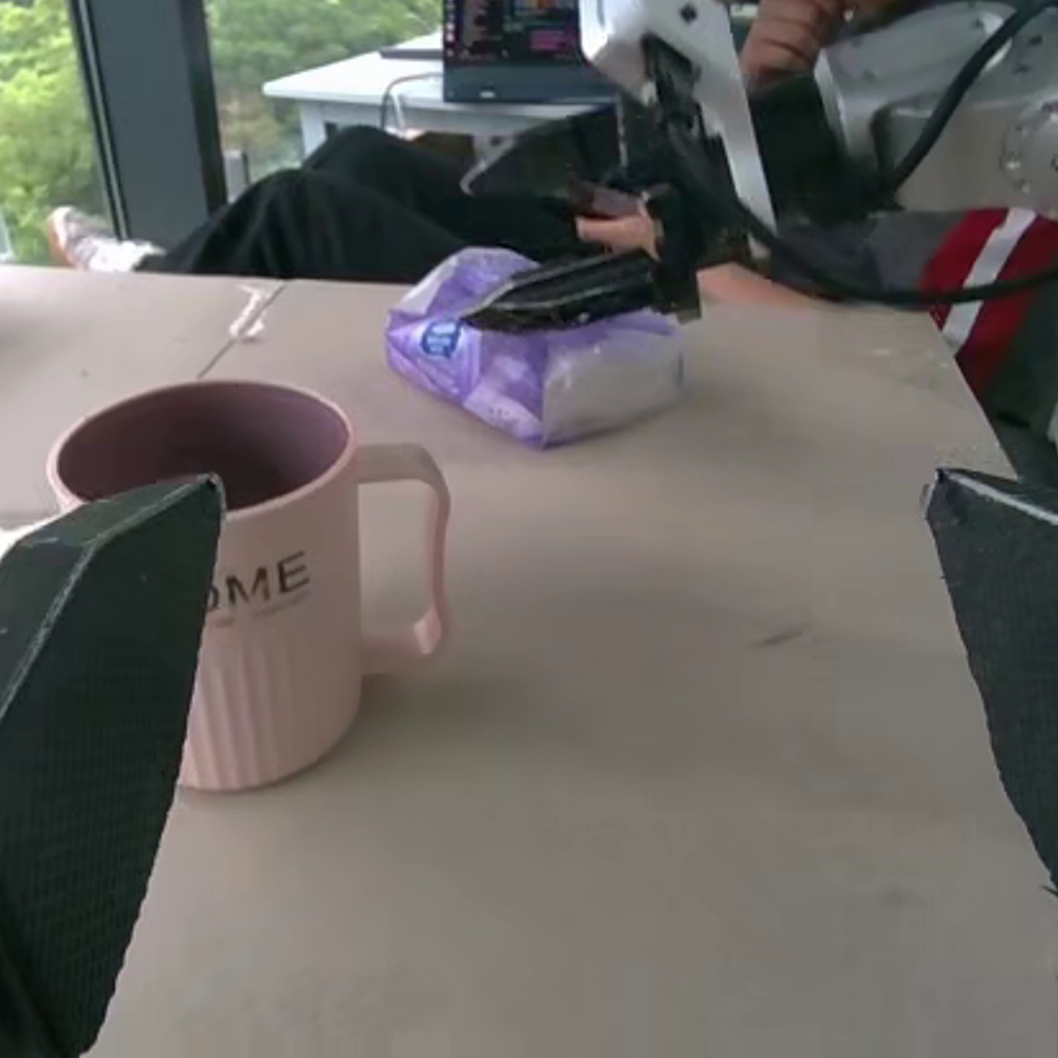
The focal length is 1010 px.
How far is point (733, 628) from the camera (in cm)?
35.5
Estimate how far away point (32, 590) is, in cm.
7.1
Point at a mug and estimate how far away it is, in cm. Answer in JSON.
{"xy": [288, 654], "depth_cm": 28.0}
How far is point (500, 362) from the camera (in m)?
0.466
